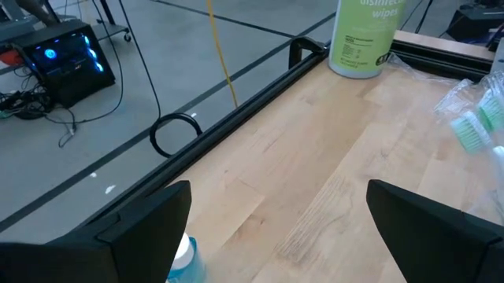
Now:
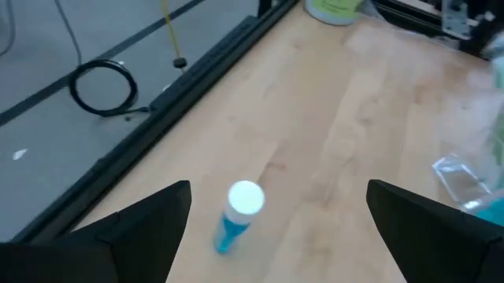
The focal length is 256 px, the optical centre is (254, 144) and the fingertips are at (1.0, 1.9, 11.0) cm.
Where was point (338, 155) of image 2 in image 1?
[326, 212]
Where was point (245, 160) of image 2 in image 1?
[229, 211]
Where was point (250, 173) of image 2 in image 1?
[230, 223]
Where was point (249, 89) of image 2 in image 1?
[252, 144]
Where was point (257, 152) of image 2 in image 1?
[242, 204]
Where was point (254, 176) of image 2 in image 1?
[234, 227]
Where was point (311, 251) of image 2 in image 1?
out of view
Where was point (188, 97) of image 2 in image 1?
[198, 147]
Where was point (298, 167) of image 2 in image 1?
[278, 222]
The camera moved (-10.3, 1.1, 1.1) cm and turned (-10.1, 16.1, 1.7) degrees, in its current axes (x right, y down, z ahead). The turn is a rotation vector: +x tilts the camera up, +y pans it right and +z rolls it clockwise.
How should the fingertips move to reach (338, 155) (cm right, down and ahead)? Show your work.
Same point in image 1: (326, 212)
Lens distortion: small
Without the rotation = (326, 212) rotated by (10.1, -16.1, -1.7) degrees = (252, 163)
Disparity in x = 252 − 338 = -86 px
Pixels from centre = 252 − 254 = -2 px
Depth = (focal length × move right − pixels from centre × move ahead) ÷ disparity = (256 × (-10.3) − (-2) × 1.1) ÷ (-86) = (-2636.8 − (-2.2)) ÷ (-86) = -2634.6 ÷ (-86) = 30.6 cm
Right of the camera = (x − centre x) × depth ÷ focal length = (338 − 254) × 30.6 ÷ 256 = 10.0 cm
Down from the camera = (y − centre y) × depth ÷ focal length = (155 − 144) × 30.6 ÷ 256 = 1.3 cm
Offset = (right, down, depth) − fingertips = (10.0, 1.3, 30.6) − (1.0, 1.9, 11.0) = (9.0, -0.6, 19.6) cm
Would closing now pinch that exact spot? no
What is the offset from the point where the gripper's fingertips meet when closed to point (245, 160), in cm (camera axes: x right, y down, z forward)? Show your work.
Same point in image 1: (229, 211)
Lens distortion: small
Without the rotation = (229, 211) rotated by (10.1, -16.1, -1.7) degrees = (156, 169)
Disparity in x = 156 − 245 = -89 px
Pixels from centre = 156 − 254 = -98 px
Depth = (focal length × move right − pixels from centre × move ahead) ÷ disparity = (256 × (-10.3) − (-98) × 1.1) ÷ (-89) = (-2636.8 − (-107.8)) ÷ (-89) = -2529 ÷ (-89) = 28.4 cm
Right of the camera = (x − centre x) × depth ÷ focal length = (245 − 254) × 28.4 ÷ 256 = -1.0 cm
Down from the camera = (y − centre y) × depth ÷ focal length = (160 − 144) × 28.4 ÷ 256 = 1.8 cm
Offset = (right, down, depth) − fingertips = (-1.0, 1.8, 28.4) − (1.0, 1.9, 11.0) = (-2.0, -0.1, 17.4) cm
Would closing now pinch that exact spot? no
